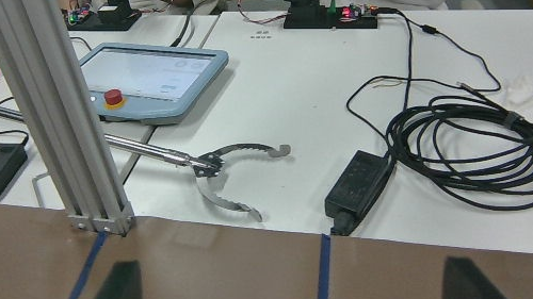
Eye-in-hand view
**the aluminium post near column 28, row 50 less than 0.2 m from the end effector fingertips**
no

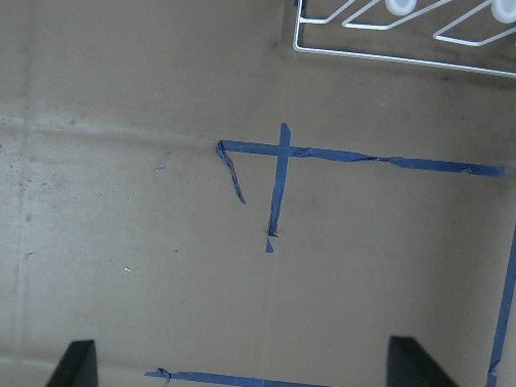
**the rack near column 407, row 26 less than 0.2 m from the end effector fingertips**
no

